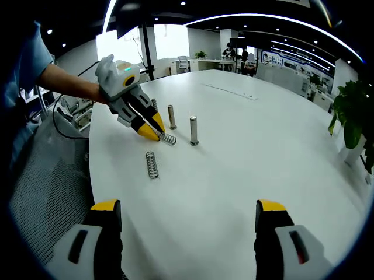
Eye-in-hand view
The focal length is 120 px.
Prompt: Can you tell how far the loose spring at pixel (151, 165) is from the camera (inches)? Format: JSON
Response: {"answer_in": 7.7}

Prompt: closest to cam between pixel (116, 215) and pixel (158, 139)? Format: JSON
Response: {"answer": "pixel (116, 215)"}

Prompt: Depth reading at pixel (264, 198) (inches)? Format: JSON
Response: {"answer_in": 5.7}

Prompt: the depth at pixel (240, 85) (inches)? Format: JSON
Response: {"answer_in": 23.1}

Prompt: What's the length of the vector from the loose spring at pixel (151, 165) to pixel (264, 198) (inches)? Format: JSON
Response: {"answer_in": 7.3}

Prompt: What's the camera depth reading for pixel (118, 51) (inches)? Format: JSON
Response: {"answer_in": 107.3}

